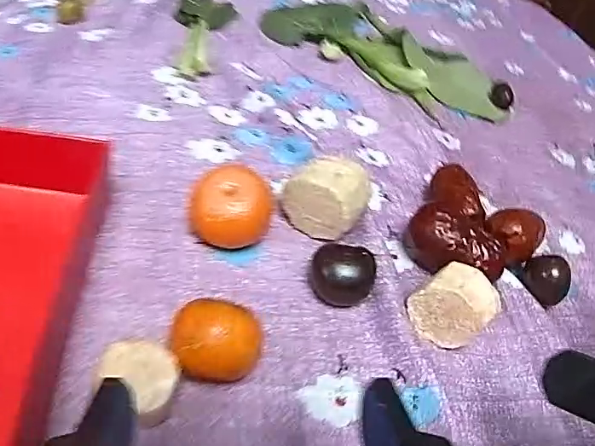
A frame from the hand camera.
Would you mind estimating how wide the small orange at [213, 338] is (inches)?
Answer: 1.2 in
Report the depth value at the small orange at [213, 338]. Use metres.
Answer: 0.170 m
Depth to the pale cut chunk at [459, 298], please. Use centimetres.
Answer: 19.7 cm
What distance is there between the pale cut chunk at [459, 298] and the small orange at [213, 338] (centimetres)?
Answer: 10.0 cm
